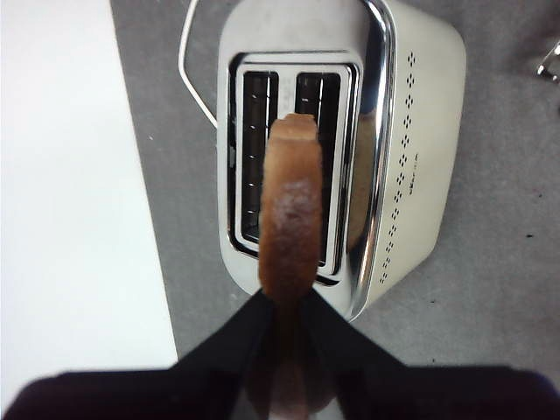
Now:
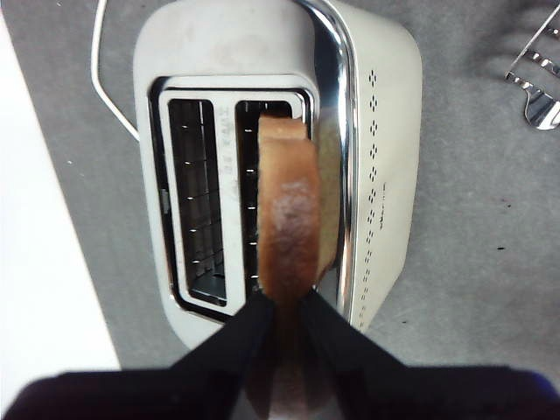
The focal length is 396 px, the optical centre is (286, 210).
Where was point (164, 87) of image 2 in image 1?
[242, 62]
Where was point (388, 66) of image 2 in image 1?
[428, 54]
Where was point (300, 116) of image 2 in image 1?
[346, 87]
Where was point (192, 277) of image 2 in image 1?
[246, 226]
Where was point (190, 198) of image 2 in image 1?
[251, 156]
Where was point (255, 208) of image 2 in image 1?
hidden
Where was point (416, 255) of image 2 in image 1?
[449, 239]
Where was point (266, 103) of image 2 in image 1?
[321, 75]
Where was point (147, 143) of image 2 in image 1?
[223, 108]
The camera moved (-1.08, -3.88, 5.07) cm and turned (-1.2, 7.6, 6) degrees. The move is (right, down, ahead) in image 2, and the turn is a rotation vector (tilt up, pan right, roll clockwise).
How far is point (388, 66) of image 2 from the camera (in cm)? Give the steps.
Match in image 1: (428, 54)
Lens distortion: small
With the camera's turn undone = (428, 54) rotated by (1.2, -7.6, -6) degrees = (355, 39)
Disparity in x = 355 - 388 = -33 px
Pixels from centre = 355 - 286 = 69 px
Depth = (focal length × move right - pixels from centre × move ahead) / disparity = (396 × (-1.08) - 69 × 5.07) / (-33) = (-427.68 - 349.83) / (-33) = -777.51 / (-33) = 23.6 cm
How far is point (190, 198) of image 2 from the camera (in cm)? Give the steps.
Match in image 1: (251, 156)
Lens distortion: small
With the camera's turn undone = (251, 156) rotated by (1.2, -7.6, -6) degrees = (191, 153)
Disparity in y = 153 - 198 = -45 px
Pixels from centre = 153 - 210 = -57 px
Depth = (focal length × move down - pixels from centre × move ahead) / disparity = (396 × (-3.88) - (-57) × 5.07) / (-45) = (-1536.48 - (-288.99)) / (-45) = -1247.49 / (-45) = 27.7 cm
